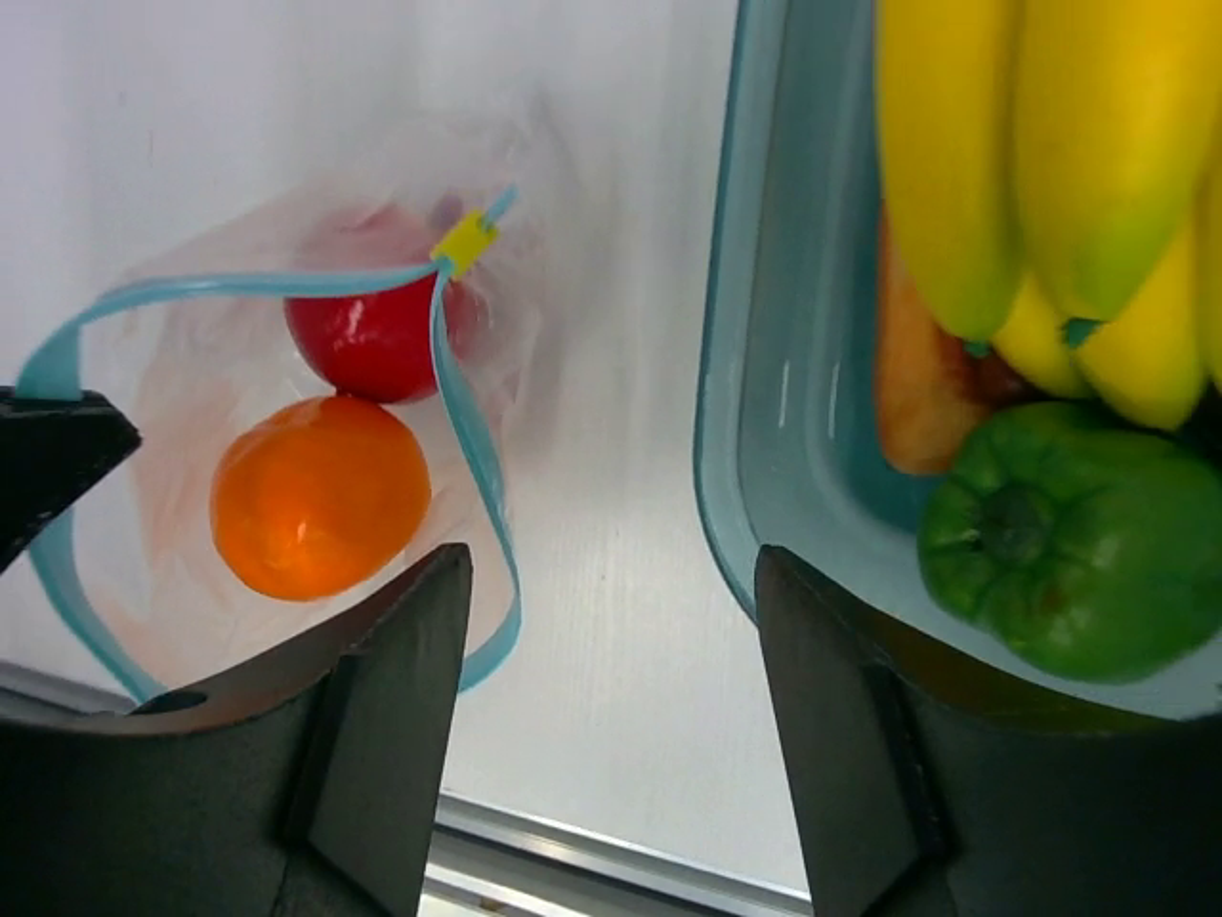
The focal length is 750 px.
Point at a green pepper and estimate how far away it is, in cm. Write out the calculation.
Pixel: (1062, 545)
Edges: (1033, 665), (1129, 428)
Apparent size = sqrt((1129 - 1033)^2 + (665 - 428)^2) = 256 px
Physical size ≈ 7.1 cm
Distance = focal length * physical size / apparent size = 750 * 7.1 / 256 = 20.8 cm
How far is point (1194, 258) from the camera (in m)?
0.168
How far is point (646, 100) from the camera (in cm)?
30.0
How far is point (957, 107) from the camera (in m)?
0.161
